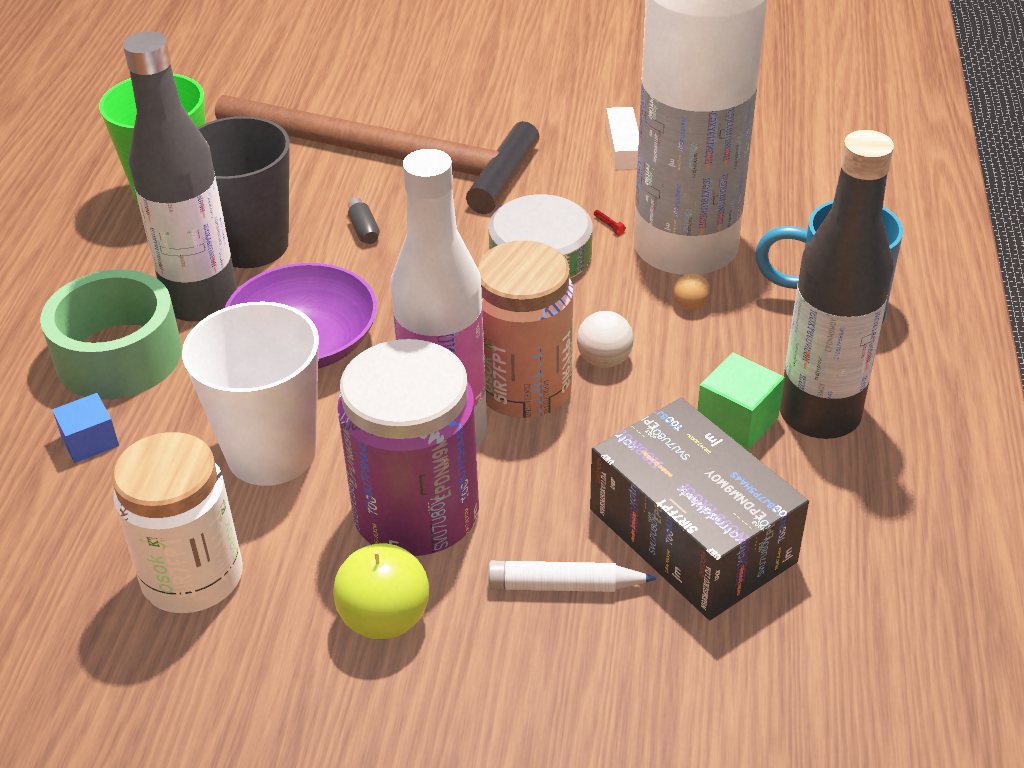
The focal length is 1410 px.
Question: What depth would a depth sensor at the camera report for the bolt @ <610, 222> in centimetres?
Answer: 119.5 cm

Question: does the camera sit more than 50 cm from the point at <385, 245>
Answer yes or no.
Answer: yes

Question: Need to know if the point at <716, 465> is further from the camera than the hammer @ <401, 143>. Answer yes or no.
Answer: no

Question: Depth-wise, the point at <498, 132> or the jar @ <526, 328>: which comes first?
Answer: the jar @ <526, 328>

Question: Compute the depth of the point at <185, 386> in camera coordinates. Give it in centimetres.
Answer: 106.6 cm

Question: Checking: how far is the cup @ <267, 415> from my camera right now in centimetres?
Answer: 93.1 cm

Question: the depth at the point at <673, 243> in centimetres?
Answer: 113.4 cm

